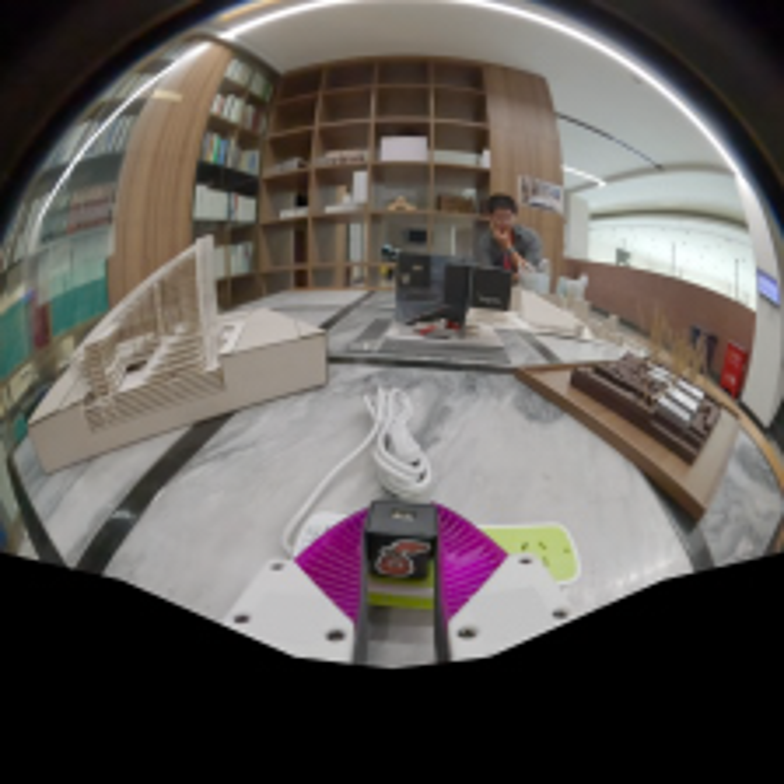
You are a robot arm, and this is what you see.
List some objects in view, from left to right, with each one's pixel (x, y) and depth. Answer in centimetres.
- white box: [393, 148], 220.1 cm
- white coiled cable: [404, 467], 25.8 cm
- green white power strip: [551, 544], 17.9 cm

